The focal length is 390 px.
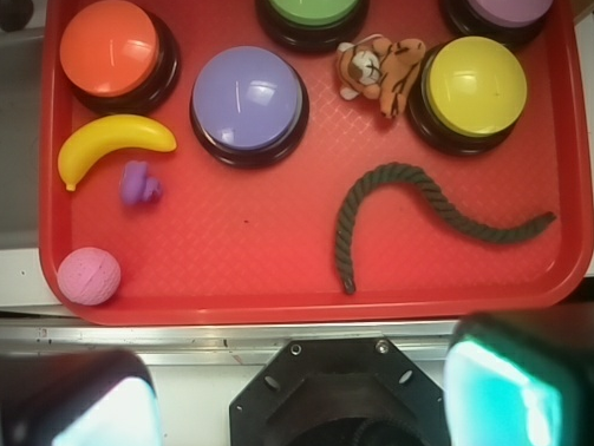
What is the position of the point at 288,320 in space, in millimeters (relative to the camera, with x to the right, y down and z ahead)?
(-6, 69, 276)

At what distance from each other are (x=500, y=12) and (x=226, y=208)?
244mm

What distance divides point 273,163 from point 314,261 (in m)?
0.078

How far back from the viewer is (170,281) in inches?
11.34

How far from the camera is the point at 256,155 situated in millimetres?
275

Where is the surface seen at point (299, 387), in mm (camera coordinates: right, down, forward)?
(1, 111, 258)

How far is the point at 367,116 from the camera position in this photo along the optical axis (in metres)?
0.293

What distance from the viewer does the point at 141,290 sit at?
11.32 inches

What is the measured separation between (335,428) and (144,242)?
0.188 m

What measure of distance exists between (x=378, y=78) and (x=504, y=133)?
0.325ft

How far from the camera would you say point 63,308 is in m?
0.288

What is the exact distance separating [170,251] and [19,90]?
0.180m

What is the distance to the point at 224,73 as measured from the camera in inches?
10.33

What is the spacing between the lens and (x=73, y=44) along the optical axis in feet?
0.881

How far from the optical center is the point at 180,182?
293 millimetres

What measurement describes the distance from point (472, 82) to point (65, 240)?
313mm

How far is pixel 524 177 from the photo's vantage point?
29.0 cm

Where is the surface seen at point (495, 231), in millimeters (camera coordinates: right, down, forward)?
(145, 6, 278)
